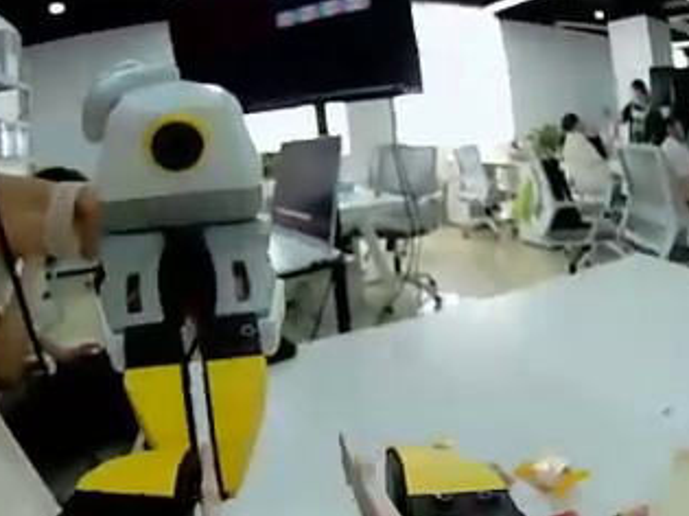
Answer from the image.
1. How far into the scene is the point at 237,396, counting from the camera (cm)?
14.4 cm.
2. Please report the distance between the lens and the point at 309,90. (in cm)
89.4 cm.
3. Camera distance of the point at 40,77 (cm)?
369.5 cm.
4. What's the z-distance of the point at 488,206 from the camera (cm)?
455.0 cm.
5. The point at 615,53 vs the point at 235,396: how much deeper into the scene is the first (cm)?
515.3 cm.
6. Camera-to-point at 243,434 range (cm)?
13.5 cm.
